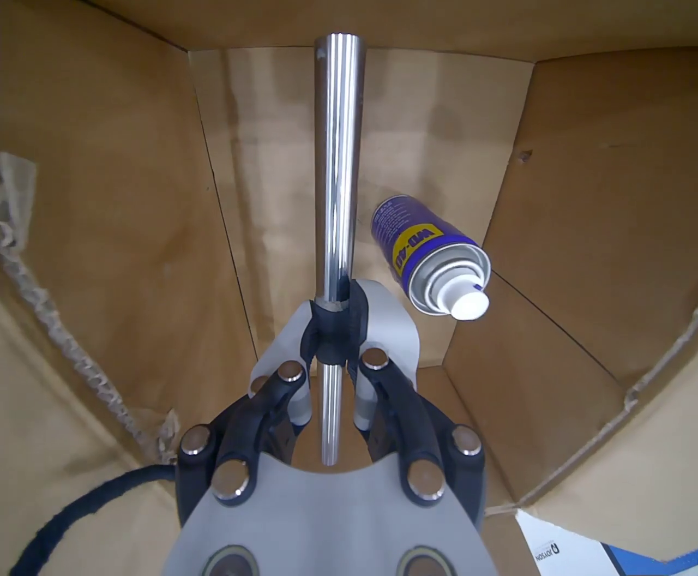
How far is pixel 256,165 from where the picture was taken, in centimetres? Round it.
18 centimeters
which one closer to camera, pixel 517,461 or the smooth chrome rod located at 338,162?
the smooth chrome rod located at 338,162
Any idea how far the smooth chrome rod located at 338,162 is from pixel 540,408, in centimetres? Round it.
21 centimeters
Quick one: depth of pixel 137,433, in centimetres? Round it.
10 centimeters
